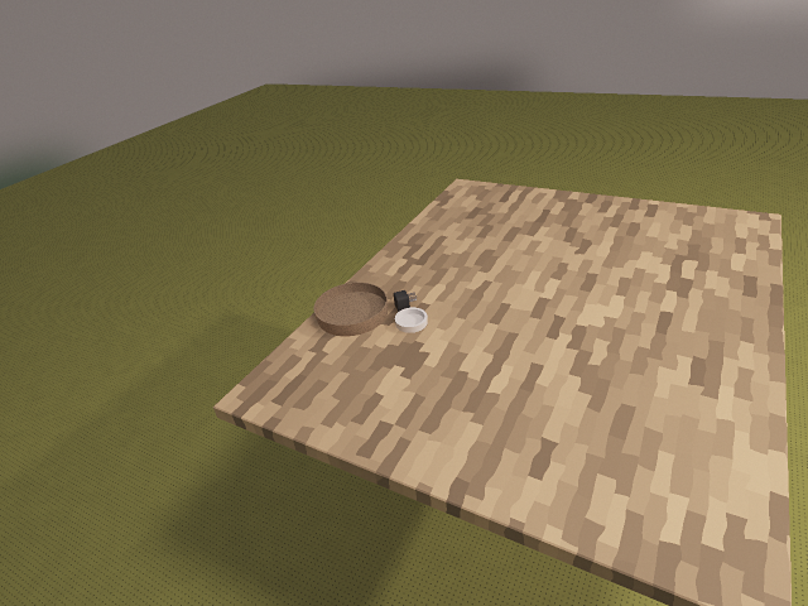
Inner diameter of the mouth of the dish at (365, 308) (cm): 15 centimeters
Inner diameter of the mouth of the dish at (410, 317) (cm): 5 centimeters
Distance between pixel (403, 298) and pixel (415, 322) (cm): 6 centimeters
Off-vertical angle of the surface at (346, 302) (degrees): 90°
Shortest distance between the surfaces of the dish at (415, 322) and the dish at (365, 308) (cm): 2 centimeters
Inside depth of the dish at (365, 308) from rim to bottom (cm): 2 centimeters
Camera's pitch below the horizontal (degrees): 35°
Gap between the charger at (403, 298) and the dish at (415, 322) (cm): 1 centimeter
